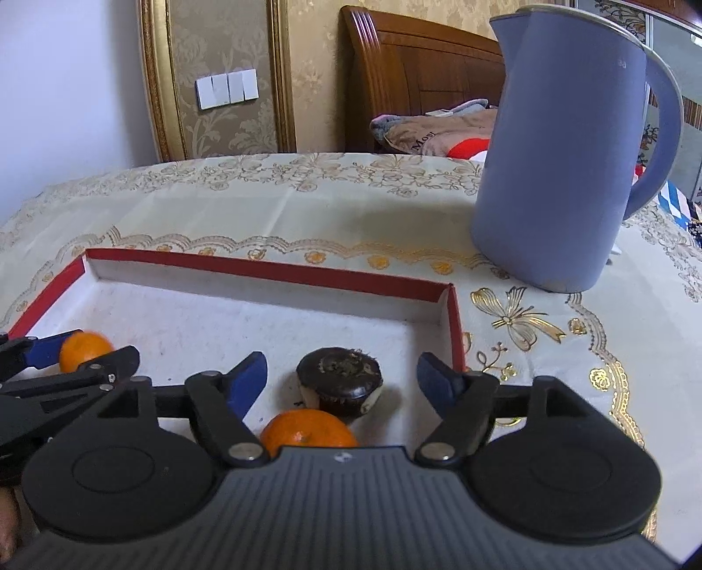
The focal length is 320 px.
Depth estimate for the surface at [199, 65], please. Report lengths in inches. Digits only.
25.9
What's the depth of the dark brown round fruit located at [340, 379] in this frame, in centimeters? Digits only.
13.4
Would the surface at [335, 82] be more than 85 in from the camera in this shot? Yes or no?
No.
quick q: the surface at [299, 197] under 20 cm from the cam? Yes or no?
No.
